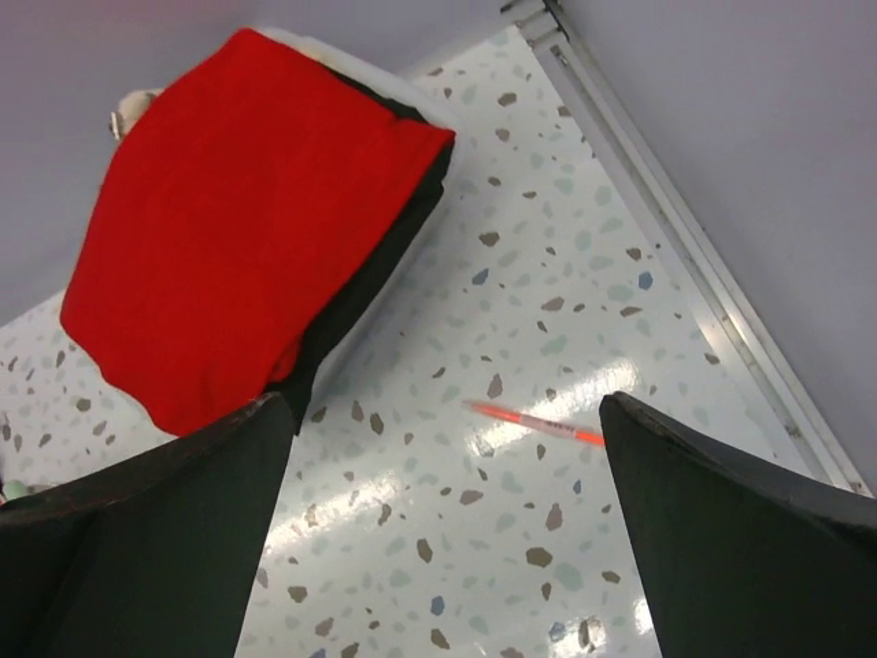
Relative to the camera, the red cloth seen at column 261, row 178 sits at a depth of 0.418 meters.
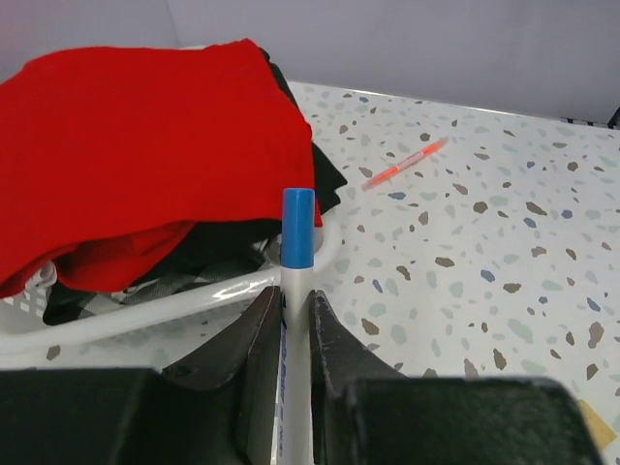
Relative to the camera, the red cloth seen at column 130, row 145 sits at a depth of 0.271 meters.
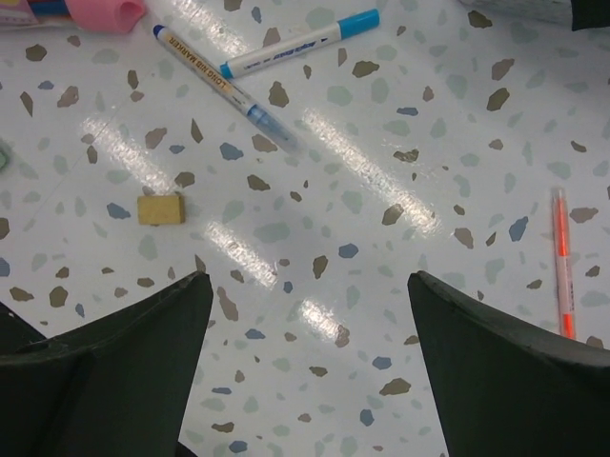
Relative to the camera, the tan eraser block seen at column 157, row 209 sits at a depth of 0.286 meters.
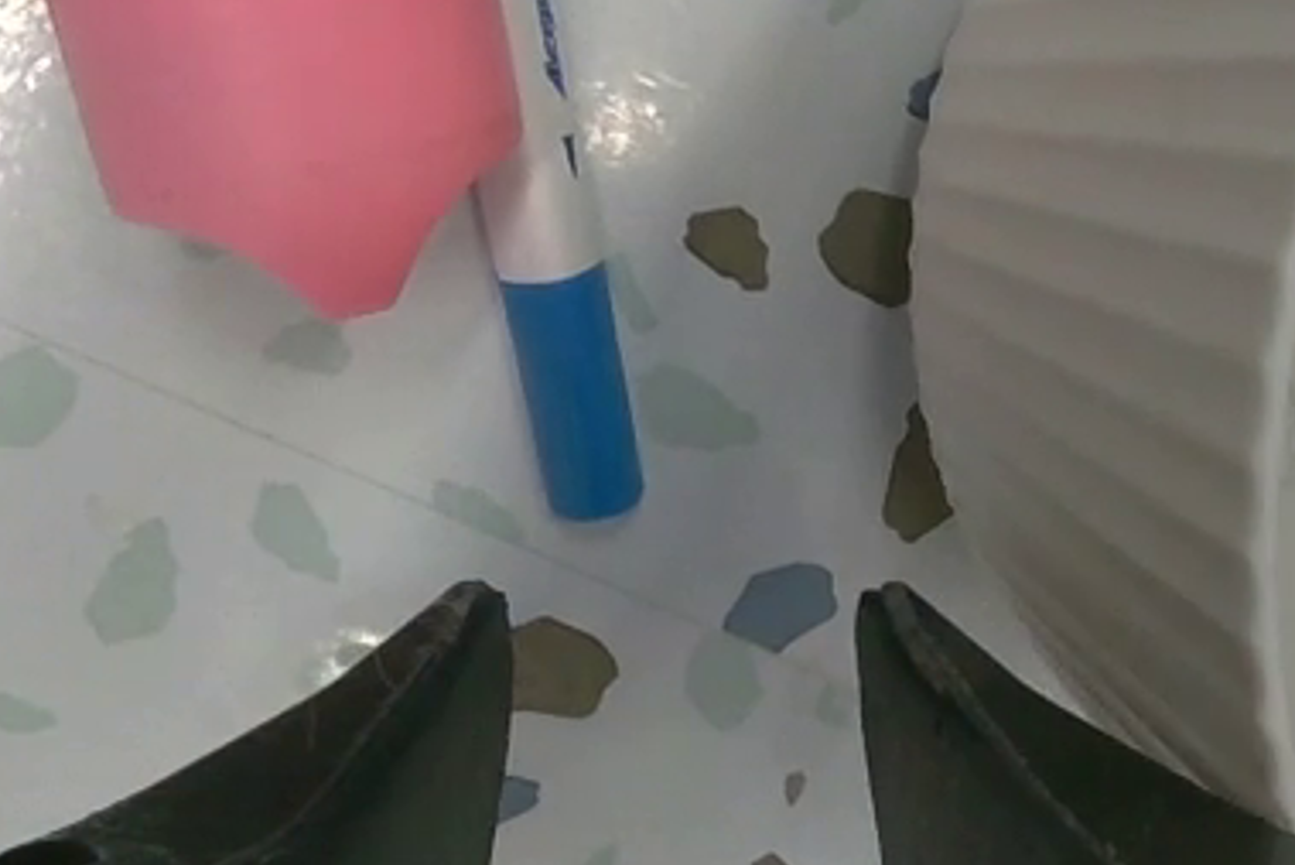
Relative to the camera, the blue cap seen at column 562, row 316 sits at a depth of 0.157 meters.
